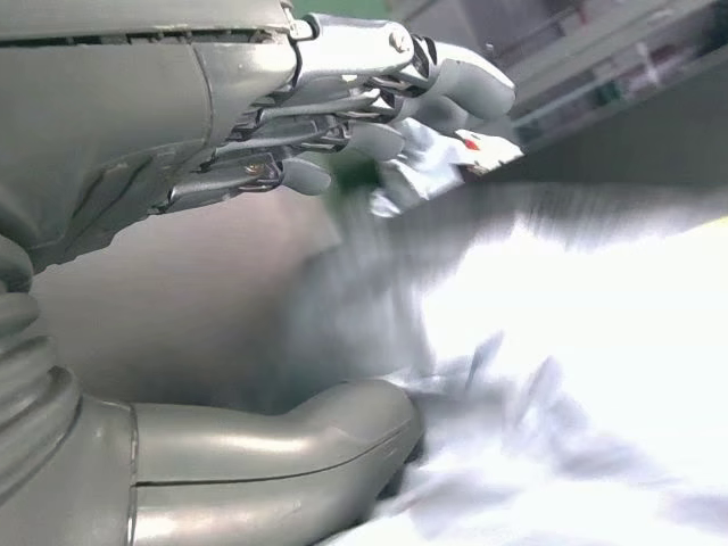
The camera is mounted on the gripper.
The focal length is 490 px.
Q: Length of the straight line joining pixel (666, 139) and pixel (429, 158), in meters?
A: 0.258 meters.
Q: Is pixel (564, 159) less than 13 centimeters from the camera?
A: No.
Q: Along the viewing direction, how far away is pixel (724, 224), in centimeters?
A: 20.1 centimeters.
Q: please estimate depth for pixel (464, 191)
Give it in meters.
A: 0.260 meters.
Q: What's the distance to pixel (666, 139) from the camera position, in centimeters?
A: 20.5 centimeters.
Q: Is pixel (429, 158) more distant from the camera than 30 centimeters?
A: Yes.
